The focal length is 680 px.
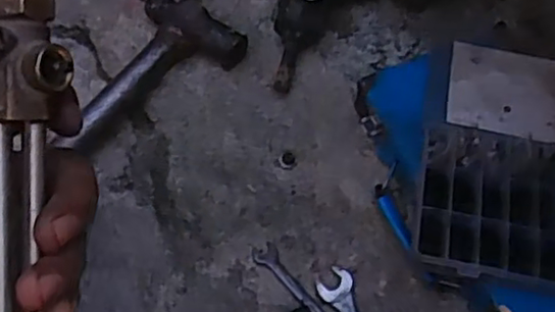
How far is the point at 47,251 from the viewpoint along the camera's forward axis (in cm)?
25.5

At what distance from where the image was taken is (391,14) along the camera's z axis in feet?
2.618

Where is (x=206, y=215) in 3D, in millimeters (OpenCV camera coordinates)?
(-72, 60, 689)

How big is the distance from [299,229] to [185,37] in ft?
0.777

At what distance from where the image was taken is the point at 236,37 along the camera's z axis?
719mm

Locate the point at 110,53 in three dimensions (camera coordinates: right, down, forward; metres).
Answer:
(-0.189, -0.116, 0.764)

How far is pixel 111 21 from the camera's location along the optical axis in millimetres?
768

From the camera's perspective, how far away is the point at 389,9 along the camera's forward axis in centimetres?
80.2

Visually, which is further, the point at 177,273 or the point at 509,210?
the point at 177,273

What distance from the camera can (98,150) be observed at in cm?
73.6

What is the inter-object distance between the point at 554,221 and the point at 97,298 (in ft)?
1.388

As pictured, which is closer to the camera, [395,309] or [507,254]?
[507,254]

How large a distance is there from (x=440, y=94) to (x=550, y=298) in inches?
8.98

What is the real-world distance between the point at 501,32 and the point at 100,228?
0.494 metres

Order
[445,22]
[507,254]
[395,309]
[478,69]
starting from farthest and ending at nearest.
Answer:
[445,22] > [478,69] > [395,309] > [507,254]

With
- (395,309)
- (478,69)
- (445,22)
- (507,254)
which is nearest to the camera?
(507,254)

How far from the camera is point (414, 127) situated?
0.642 meters

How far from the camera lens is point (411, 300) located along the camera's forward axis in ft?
2.115

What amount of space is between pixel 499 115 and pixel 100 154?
41.6 centimetres

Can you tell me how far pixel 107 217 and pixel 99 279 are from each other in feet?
0.219

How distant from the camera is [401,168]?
0.657 meters

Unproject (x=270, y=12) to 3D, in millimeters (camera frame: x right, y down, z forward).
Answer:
(-8, -167, 790)
